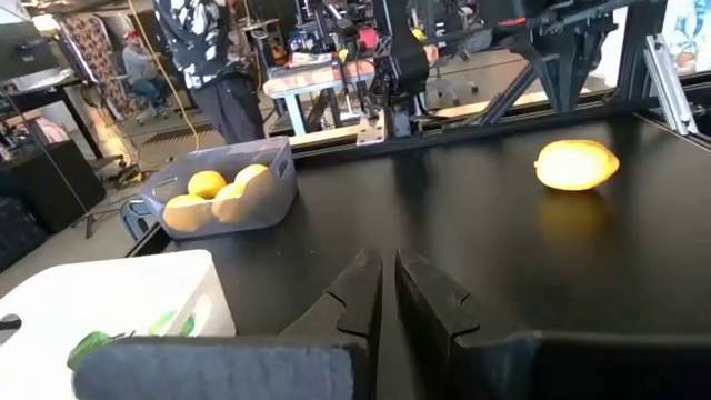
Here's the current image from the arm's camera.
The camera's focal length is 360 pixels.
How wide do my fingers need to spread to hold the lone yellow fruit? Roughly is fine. 6 cm
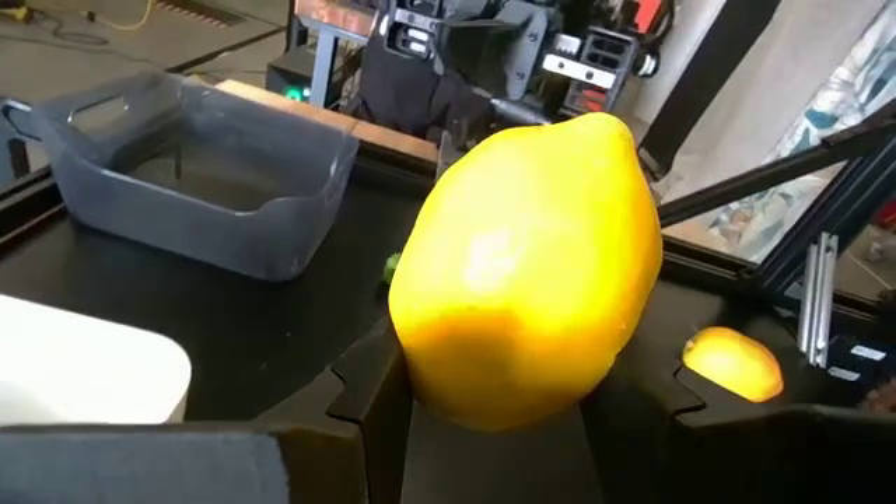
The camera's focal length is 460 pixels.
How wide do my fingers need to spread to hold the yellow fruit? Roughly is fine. 5 cm
